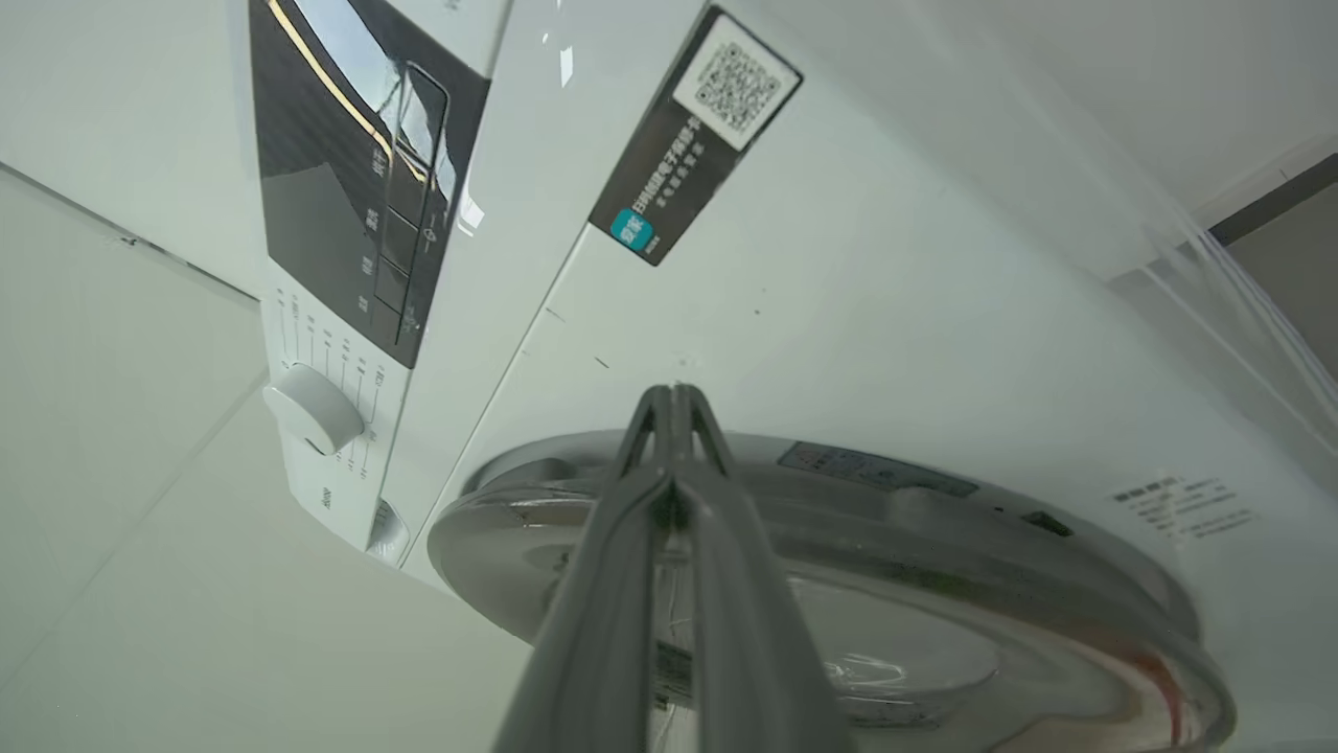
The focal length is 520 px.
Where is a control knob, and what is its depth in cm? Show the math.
Location: (314, 408)
Opposite edges: (283, 375), (344, 446)
Span in pixels = sqrt((344 - 283)**2 + (446 - 375)**2) = 94 px
Actual span ~ 5.2 cm
Depth = focal length * actual span / span in pixels = 520 * 5.2 / 94 = 28.8 cm
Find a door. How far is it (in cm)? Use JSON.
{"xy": [941, 586], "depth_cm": 18.2}
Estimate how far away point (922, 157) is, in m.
0.132
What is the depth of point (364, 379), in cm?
27.7
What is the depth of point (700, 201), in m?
0.152
